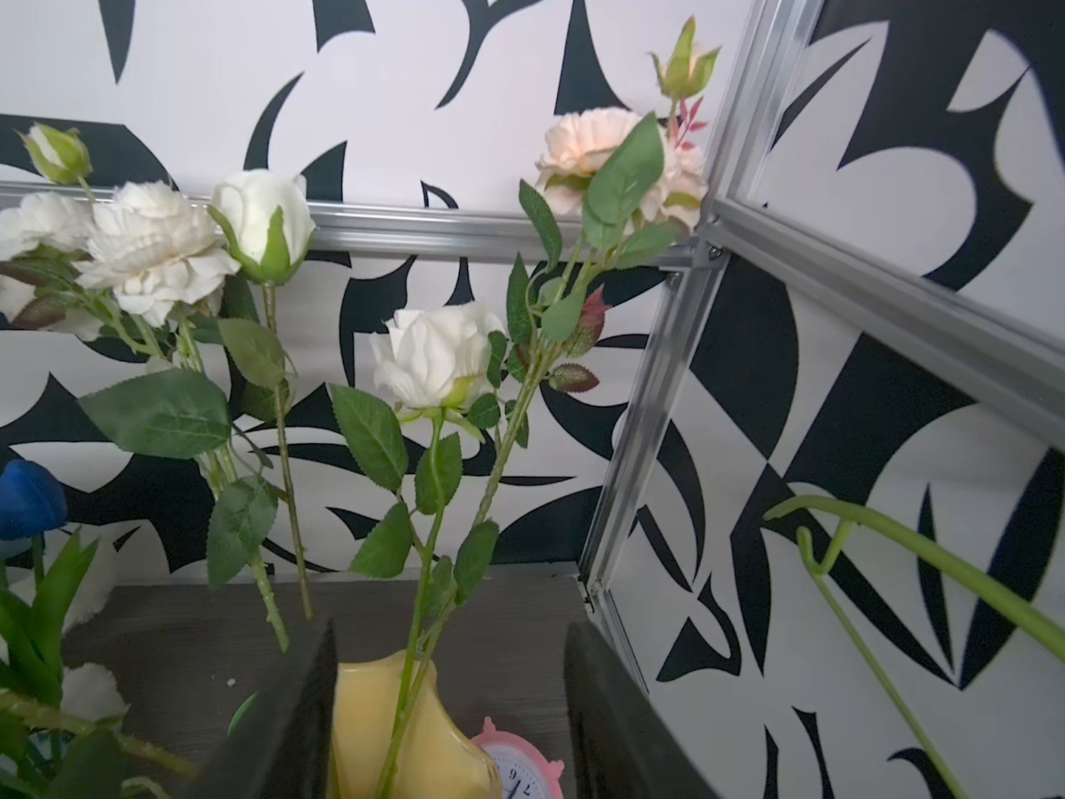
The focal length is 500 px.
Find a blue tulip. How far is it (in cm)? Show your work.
Location: (27, 514)
Edges: (19, 460), (32, 536)
Size in the image = sqrt((32 - 19)**2 + (536 - 460)**2) = 77 px
Real size ~ 4.3 cm
Distance from the camera = focal length * real size / size in the image = 500 * 4.3 / 77 = 27.9 cm
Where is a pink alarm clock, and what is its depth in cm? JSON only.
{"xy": [505, 741], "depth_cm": 44.5}
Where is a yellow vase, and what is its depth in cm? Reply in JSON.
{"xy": [446, 769], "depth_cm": 27.8}
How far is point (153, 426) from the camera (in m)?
0.254
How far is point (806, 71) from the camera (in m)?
0.363
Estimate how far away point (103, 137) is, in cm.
37.1
